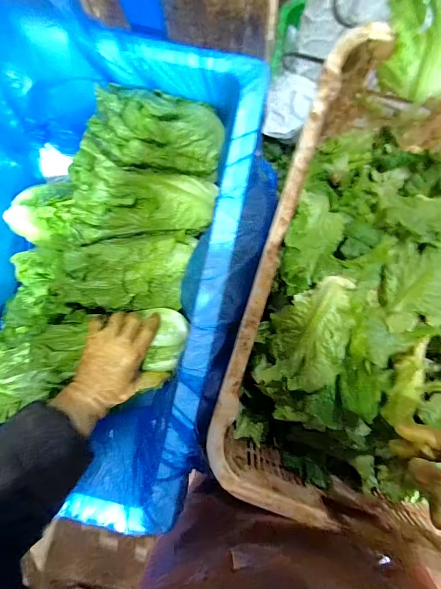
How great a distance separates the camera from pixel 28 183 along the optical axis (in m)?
0.553

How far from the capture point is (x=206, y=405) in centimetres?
41.3

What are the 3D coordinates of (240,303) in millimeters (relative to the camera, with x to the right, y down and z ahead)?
(27, 12, 417)

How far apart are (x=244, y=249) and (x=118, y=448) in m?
0.307

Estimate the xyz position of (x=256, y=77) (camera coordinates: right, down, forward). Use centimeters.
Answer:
(4.6, -27.3, 38.9)

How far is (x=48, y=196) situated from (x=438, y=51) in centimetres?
62.2

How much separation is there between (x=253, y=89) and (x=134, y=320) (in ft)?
1.100

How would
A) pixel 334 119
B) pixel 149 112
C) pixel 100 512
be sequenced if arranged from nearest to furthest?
pixel 100 512, pixel 149 112, pixel 334 119

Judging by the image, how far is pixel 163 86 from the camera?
432 mm

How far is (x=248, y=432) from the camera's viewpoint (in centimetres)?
51.9

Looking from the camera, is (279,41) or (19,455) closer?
(19,455)

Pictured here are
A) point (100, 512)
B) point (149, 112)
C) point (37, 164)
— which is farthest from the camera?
point (37, 164)

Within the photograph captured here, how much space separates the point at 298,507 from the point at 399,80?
2.028 ft

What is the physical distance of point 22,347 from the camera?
482 millimetres

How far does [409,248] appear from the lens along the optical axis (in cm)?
44.0

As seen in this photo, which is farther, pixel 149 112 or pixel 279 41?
pixel 279 41

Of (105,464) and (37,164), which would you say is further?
(37,164)

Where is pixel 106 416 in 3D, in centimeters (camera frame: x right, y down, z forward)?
(-15.9, 17.0, 43.0)

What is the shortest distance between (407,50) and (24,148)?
23.80 inches

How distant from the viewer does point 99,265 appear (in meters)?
0.439

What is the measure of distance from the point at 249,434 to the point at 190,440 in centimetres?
17.7

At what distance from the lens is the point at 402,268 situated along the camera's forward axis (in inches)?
17.18

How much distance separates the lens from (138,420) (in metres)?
0.429
